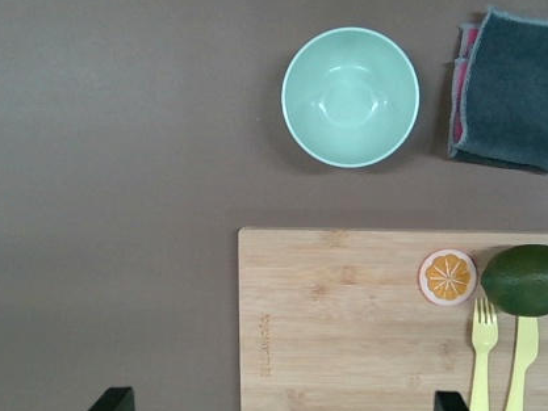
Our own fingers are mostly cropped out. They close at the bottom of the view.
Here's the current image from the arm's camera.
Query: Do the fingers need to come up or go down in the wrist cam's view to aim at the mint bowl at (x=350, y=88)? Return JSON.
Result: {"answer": "up"}
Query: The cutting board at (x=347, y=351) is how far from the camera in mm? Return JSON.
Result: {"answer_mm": 522}
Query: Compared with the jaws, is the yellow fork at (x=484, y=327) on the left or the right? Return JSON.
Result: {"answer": "right"}
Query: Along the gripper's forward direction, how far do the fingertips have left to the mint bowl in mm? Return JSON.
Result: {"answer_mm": 335}
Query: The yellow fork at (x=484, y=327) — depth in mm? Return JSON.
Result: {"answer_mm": 506}
